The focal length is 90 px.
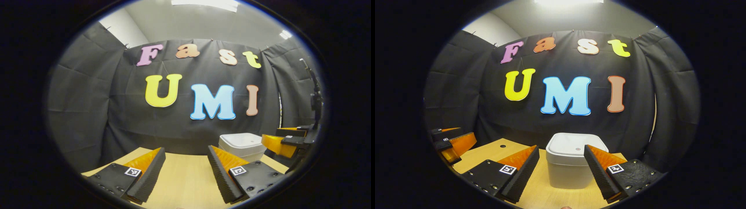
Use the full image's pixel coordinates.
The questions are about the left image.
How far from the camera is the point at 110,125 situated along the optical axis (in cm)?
78.5

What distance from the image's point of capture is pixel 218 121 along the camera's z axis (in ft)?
2.46

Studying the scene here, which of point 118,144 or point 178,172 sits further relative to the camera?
point 118,144

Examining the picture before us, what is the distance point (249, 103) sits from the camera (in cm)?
75.0

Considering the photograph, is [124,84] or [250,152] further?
[124,84]

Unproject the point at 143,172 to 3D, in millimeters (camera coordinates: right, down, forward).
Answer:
(-44, 79, 68)

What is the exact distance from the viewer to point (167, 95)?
0.82m

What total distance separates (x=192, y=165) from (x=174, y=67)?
1.00 metres

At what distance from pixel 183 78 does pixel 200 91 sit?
217 millimetres

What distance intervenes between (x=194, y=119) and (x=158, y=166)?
0.68 m

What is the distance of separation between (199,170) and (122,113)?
90.9 cm

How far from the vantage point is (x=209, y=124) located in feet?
2.47

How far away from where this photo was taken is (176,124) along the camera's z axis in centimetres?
77.8

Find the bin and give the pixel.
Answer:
(242, 145)

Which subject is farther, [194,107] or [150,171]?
[194,107]

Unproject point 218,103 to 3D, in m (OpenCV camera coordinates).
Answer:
(0.278, -0.036, 0.765)

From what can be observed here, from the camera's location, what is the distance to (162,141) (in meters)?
0.77

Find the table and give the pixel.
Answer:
(185, 179)

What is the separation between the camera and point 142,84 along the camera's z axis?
0.84 meters

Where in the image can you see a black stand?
(315, 98)
